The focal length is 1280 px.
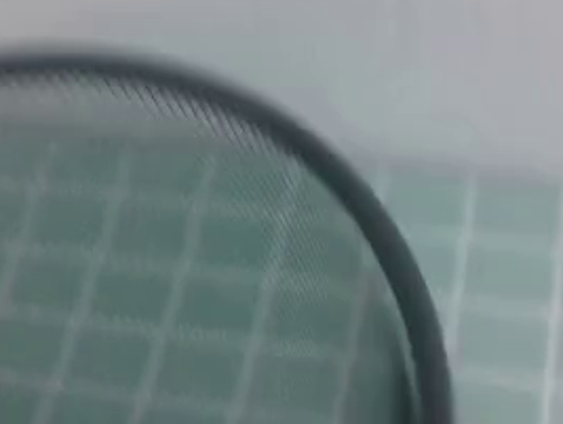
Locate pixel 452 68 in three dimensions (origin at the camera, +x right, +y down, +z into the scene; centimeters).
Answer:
(6.5, -5.5, 50.0)

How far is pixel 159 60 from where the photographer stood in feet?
1.739

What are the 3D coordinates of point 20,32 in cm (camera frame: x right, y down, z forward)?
(-10.9, -7.5, 53.8)

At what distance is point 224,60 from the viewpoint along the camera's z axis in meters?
0.522

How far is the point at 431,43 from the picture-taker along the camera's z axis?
495mm

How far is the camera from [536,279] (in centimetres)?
56.5

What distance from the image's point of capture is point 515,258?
57.0 cm

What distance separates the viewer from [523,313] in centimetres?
56.2

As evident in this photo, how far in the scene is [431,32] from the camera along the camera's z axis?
491 mm

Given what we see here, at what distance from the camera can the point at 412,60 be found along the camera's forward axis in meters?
0.502

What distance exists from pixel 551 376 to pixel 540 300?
0.038 m

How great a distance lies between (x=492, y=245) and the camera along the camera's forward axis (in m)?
0.575

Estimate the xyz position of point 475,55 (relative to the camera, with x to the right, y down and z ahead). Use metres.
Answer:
(0.073, -0.059, 0.494)
